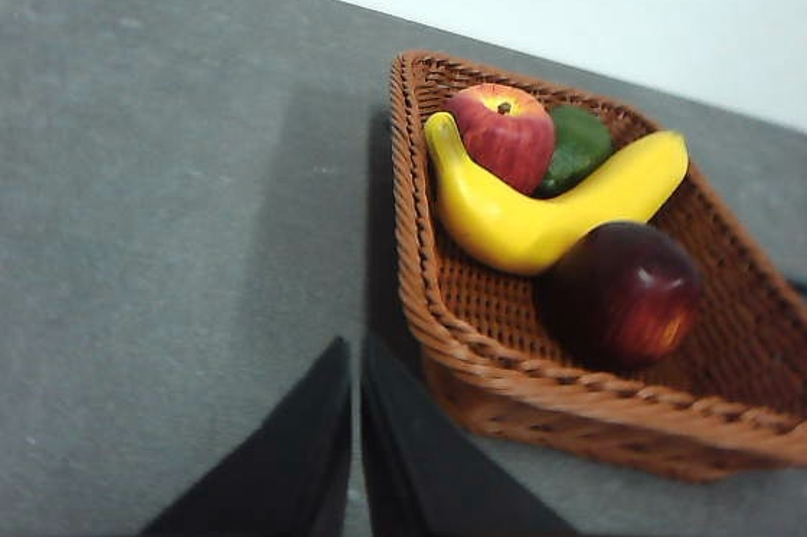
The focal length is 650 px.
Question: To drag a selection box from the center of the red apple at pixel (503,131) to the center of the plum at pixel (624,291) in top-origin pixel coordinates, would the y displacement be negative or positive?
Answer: Positive.

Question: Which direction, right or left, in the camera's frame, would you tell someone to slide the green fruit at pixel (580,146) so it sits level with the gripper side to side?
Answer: Left.

